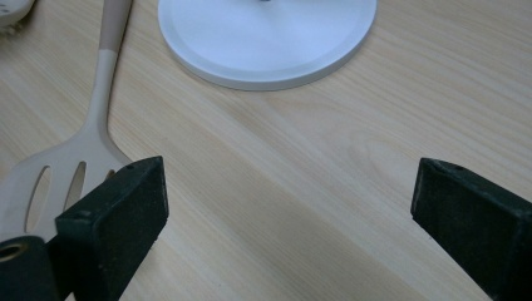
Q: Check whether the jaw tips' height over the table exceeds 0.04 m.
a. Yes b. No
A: a
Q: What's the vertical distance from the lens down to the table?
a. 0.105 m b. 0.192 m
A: b
